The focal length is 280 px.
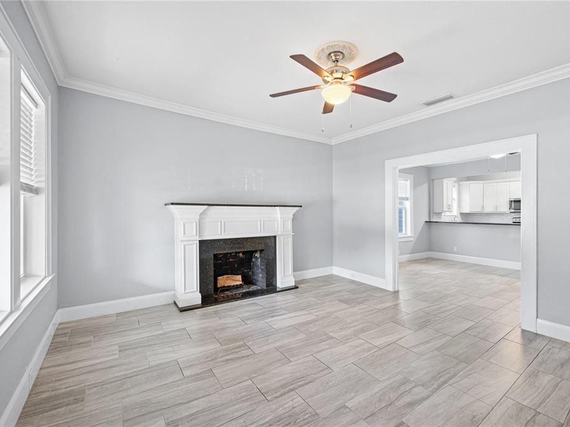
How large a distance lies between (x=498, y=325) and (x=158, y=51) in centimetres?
451

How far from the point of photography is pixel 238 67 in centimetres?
287

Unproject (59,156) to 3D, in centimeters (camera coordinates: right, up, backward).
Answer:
(-249, 63, -324)

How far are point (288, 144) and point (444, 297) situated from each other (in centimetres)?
351

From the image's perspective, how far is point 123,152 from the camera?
3.60 metres

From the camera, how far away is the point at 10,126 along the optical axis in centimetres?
169

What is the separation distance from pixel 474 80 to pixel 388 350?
9.69 ft

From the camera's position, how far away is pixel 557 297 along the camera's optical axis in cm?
279

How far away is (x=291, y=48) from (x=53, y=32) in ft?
6.41

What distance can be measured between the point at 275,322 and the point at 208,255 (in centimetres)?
137

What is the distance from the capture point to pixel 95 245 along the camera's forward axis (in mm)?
3426

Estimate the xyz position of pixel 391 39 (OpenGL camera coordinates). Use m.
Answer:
(0.90, 1.46, -2.35)

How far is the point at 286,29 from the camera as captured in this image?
226 cm

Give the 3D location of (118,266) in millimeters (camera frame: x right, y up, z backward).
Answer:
(-2034, -653, -3564)

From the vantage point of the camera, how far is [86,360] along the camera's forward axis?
2486mm

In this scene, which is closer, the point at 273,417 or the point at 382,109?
the point at 273,417

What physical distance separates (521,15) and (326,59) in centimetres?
147

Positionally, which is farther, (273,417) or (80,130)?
(80,130)

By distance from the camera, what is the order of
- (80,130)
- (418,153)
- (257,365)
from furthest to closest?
(418,153) → (80,130) → (257,365)

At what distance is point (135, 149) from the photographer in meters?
3.67

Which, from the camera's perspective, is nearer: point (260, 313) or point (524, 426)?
point (524, 426)

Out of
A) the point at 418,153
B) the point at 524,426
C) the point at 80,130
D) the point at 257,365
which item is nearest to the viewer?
the point at 524,426

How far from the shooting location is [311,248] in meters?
5.36
